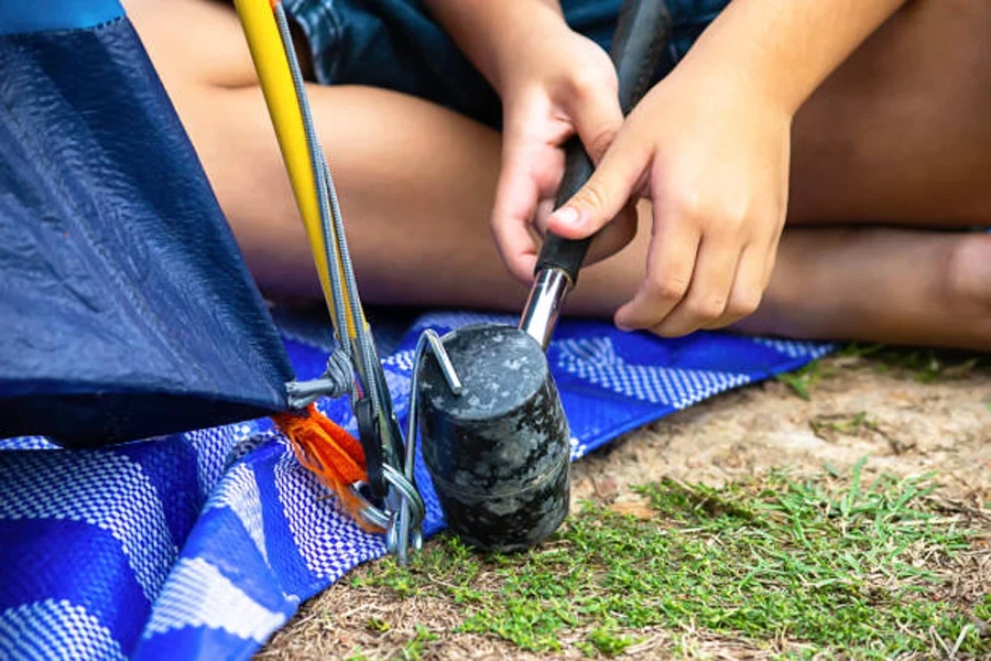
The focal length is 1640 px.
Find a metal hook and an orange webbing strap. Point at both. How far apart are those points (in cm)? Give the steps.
Metal hook: at (411, 445), depth ≈ 69.1 cm
Orange webbing strap: at (328, 456), depth ≈ 71.3 cm
Difference across the image ≈ 3.7 cm
Depth difference = 71.3 - 69.1 = 2.2 cm
Total distance = √(difference across the image² + depth difference²) = √(3.7² + 2.2²) = 4.3 cm
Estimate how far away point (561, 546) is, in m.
0.718
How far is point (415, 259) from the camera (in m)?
0.903
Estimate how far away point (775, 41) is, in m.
0.754
